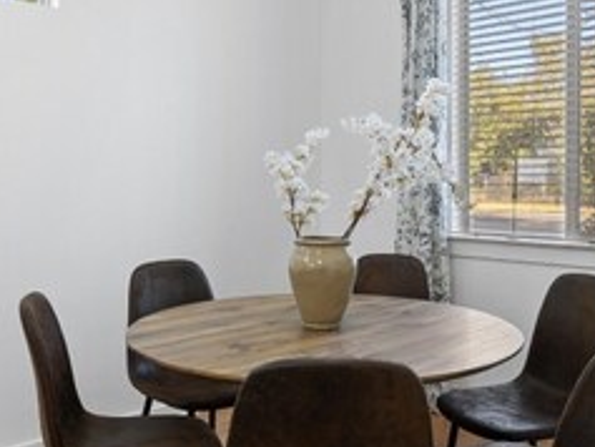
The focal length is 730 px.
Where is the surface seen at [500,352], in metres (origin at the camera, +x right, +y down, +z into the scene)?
(0.54, 0.34, 1.95)

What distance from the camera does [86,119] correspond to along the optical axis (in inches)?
133

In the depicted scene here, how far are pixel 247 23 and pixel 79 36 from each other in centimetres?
106

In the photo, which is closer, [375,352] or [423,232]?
[375,352]

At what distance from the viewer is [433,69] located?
384cm

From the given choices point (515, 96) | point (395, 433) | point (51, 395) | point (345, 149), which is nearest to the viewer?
point (395, 433)

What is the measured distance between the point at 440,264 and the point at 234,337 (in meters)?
2.01

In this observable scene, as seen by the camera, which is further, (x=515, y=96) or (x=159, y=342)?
(x=515, y=96)

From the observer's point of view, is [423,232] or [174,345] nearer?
[174,345]

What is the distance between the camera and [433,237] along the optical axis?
3884 millimetres

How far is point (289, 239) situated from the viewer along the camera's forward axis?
4317mm

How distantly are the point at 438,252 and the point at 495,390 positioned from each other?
140 cm

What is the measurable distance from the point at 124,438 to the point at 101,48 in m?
2.02

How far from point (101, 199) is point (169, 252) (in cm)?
47

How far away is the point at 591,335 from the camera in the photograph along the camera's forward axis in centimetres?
237

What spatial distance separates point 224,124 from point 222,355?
2.28 meters

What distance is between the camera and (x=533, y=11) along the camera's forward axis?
3635 mm

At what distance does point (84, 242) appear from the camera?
3.41 meters

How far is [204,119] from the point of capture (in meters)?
3.88

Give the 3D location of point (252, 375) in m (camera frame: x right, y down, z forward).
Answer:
(-0.08, 0.27, 1.34)

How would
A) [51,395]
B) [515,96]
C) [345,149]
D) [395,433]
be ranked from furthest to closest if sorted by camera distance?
[345,149] > [515,96] > [51,395] > [395,433]

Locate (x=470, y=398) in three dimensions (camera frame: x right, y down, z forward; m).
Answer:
(0.58, 0.57, 2.46)

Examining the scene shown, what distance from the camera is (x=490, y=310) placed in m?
3.80
